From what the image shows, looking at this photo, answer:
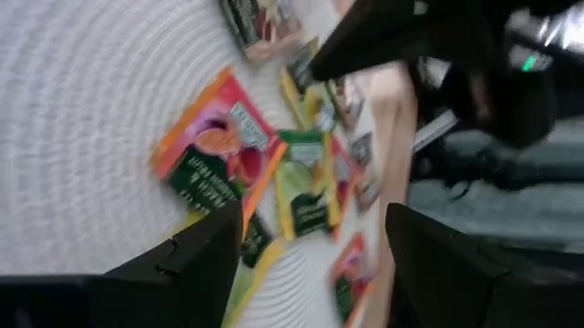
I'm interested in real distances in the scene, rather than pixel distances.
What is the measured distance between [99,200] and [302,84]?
0.160m

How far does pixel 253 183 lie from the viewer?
0.578 feet

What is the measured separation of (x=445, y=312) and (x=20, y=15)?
0.514 ft

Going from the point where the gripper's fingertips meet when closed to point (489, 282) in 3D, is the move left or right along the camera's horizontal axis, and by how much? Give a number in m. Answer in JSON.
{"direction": "right", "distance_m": 0.030}

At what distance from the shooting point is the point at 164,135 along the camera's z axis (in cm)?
13.6

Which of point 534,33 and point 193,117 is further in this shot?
point 534,33

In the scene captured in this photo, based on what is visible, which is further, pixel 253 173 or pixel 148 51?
pixel 253 173

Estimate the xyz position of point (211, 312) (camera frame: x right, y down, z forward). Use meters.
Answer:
(-0.021, 0.038, 0.075)

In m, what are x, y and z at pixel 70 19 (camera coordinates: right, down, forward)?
(-0.083, -0.054, 0.108)

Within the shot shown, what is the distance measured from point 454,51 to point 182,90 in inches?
5.17

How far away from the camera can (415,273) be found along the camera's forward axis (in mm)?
86

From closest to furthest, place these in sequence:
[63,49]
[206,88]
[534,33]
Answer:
[63,49], [206,88], [534,33]

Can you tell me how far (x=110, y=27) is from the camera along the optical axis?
12.0 cm

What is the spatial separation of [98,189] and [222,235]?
0.065 meters

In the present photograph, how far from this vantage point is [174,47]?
0.143 metres

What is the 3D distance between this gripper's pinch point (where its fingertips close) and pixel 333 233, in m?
0.154

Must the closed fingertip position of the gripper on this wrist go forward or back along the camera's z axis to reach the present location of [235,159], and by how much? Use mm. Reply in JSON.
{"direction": "forward", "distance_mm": 56}

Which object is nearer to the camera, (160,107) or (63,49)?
(63,49)

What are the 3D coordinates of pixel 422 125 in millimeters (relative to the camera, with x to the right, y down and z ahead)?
(241, -77, 552)

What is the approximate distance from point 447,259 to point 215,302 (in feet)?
0.198

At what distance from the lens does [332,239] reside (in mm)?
258

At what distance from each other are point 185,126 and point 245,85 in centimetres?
5.3

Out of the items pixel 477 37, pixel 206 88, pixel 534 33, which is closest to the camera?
pixel 477 37

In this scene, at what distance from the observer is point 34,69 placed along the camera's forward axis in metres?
0.099

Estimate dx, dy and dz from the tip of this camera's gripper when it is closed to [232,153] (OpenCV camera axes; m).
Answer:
(-0.045, -0.026, 0.055)

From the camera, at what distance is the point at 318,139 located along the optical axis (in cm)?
24.2

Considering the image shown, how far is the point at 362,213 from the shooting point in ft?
1.014
